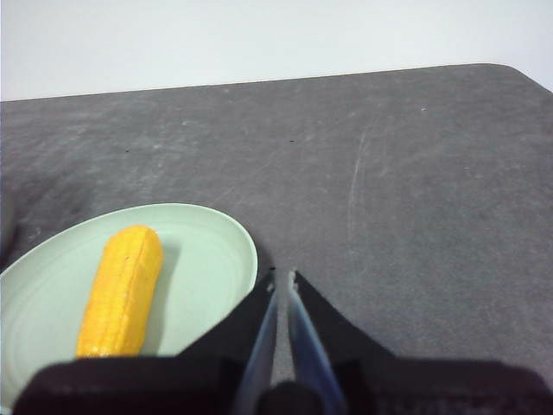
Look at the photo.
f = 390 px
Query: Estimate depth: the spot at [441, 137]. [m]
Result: 0.480 m, roughly.
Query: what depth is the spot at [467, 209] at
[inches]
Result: I'd estimate 13.9 in.
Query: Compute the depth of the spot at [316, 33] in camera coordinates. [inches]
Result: About 27.6 in from the camera.
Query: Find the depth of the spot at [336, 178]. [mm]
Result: Close to 422 mm.
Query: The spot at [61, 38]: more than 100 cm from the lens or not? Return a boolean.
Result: False
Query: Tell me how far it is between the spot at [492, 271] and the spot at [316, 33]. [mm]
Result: 555 mm
